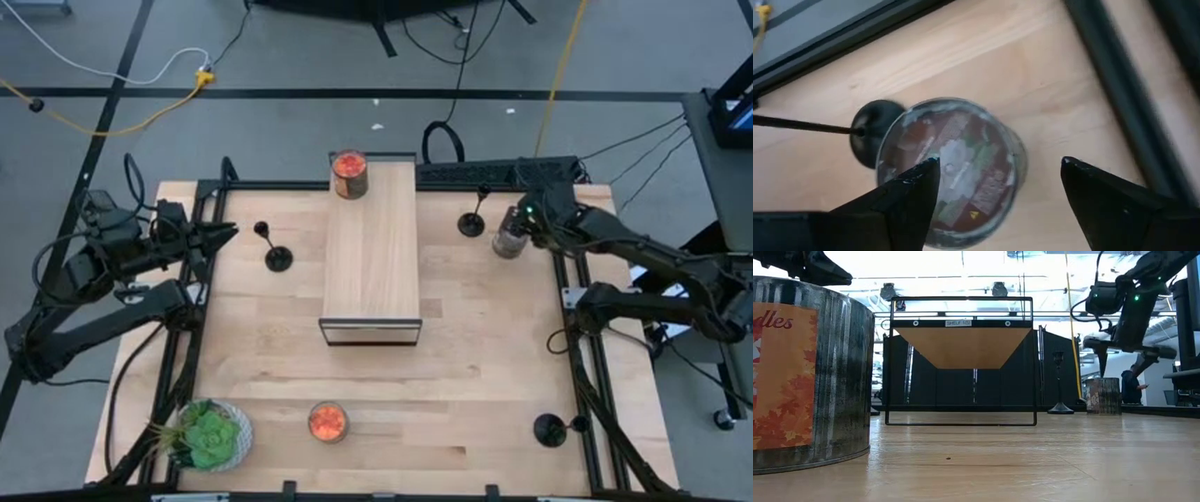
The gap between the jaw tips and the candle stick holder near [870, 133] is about 15.0 centimeters.
